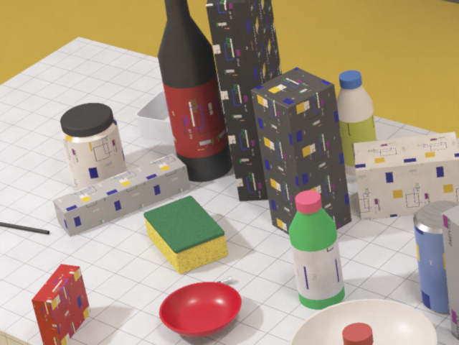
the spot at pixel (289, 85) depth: 6.3 ft
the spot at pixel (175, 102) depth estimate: 6.9 ft
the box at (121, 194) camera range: 6.9 ft
